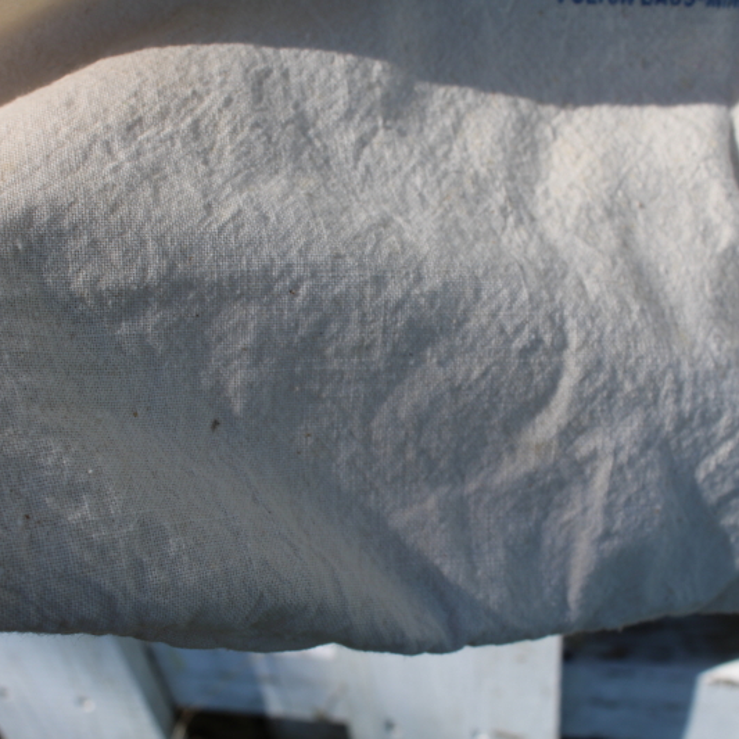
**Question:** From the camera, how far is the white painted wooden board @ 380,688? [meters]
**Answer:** 0.271

